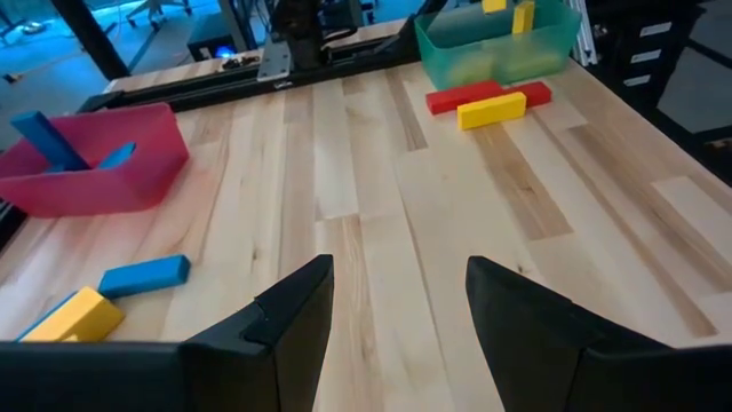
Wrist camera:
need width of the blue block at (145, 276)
2.6 centimetres
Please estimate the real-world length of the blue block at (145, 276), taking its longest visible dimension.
7.9 centimetres
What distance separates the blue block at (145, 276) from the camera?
32.9 centimetres
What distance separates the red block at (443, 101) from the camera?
45.3 centimetres
